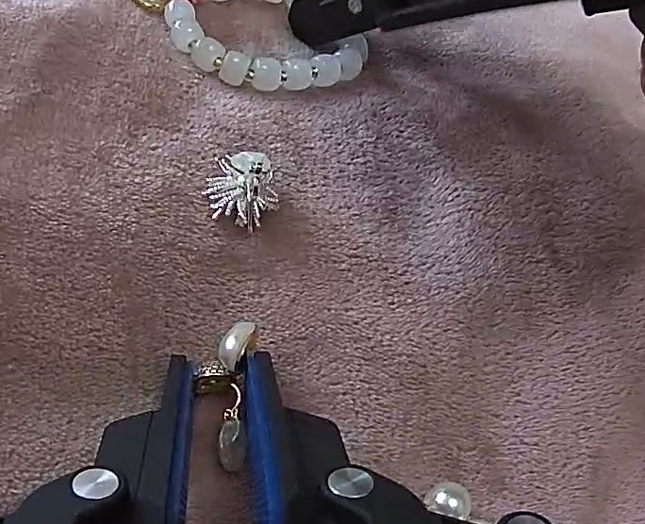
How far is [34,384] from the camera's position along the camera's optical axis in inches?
4.05

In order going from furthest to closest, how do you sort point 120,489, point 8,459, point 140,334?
1. point 140,334
2. point 8,459
3. point 120,489

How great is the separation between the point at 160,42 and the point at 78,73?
3.0 centimetres

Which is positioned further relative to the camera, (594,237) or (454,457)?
(594,237)

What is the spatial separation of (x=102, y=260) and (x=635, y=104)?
224 millimetres

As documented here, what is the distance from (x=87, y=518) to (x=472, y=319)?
0.110m

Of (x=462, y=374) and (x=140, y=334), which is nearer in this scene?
(x=140, y=334)

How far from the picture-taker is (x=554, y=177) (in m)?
0.183

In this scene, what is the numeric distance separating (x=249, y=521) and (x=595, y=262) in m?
0.130

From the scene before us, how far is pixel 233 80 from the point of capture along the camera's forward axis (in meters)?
0.166

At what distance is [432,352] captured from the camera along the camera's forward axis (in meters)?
0.141

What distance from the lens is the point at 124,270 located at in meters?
0.123

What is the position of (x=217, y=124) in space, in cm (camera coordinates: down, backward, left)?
(-3.8, -15.5, 2.9)

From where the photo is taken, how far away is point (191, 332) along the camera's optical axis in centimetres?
12.3

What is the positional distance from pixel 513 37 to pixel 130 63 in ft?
0.515

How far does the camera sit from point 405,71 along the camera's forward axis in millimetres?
193

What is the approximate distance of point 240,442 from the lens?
0.113 m

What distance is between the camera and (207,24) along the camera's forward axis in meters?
0.177

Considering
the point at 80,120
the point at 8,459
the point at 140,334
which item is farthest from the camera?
the point at 80,120

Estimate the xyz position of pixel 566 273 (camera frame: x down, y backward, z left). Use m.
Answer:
(0.004, -0.166, -0.075)

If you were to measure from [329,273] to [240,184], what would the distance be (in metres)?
0.032

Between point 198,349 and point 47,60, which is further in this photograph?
point 47,60

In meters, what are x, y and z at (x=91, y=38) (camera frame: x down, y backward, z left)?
(-0.068, -0.155, 0.067)
